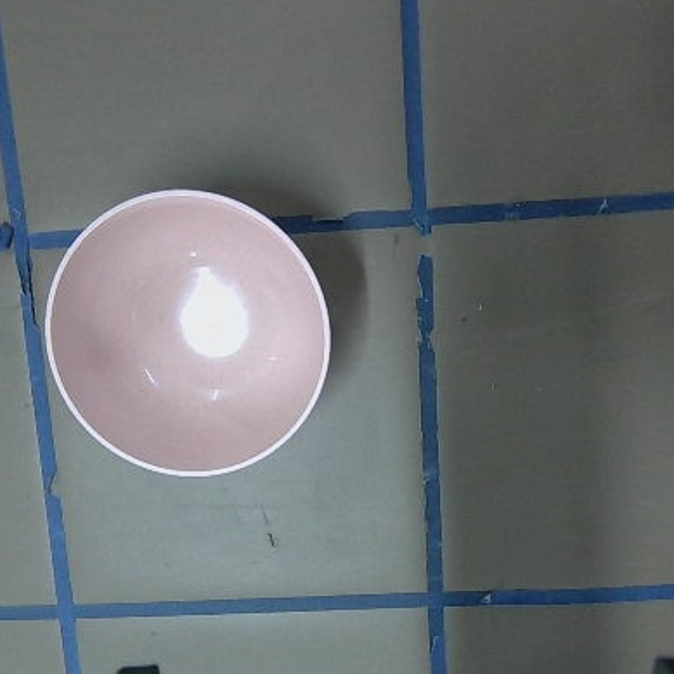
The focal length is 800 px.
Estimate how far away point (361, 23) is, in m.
0.449
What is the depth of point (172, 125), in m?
0.465
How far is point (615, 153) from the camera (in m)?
0.455
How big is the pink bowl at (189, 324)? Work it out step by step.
Actual span ≈ 14.7 cm
Edge pixels: (187, 191), (187, 475)
Span in the image = 475 - 191 = 284 px
